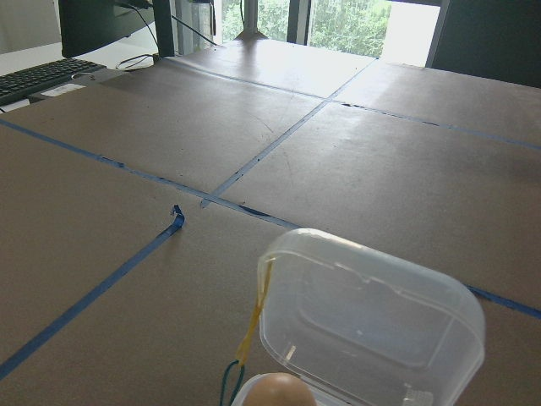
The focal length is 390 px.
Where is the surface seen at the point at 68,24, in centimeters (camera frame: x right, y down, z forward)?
(-37.3, -33.5, 72.3)

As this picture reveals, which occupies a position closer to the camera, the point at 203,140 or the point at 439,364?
the point at 439,364

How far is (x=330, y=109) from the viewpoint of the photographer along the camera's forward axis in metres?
0.72

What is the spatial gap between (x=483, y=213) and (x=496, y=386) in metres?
0.24

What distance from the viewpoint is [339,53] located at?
1099 millimetres

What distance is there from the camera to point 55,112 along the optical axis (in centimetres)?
63.3

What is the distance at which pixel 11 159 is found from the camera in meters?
0.50

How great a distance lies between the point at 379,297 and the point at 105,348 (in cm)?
20.1

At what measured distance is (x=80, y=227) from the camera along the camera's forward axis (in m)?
0.39

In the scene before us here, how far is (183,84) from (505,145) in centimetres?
59.5

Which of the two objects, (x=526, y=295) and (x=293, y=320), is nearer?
(x=293, y=320)

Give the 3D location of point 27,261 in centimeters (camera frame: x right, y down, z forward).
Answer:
(-21.7, 5.0, 34.9)

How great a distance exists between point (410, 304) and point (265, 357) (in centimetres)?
12.8

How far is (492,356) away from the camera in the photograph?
0.30 metres

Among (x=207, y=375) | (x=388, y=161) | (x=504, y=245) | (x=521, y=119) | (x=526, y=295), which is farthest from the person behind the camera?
(x=521, y=119)

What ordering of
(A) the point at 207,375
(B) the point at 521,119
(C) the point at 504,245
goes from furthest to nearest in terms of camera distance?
(B) the point at 521,119 → (C) the point at 504,245 → (A) the point at 207,375

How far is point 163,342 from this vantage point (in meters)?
0.29

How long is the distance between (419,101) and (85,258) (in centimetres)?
68.8

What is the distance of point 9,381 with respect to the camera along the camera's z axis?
0.26 m

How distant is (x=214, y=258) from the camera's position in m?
0.37

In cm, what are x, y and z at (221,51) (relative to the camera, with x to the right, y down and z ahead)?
(-12.9, -40.6, 103.5)

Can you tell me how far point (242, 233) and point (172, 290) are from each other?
9.9cm

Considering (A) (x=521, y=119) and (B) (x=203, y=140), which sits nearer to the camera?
(B) (x=203, y=140)
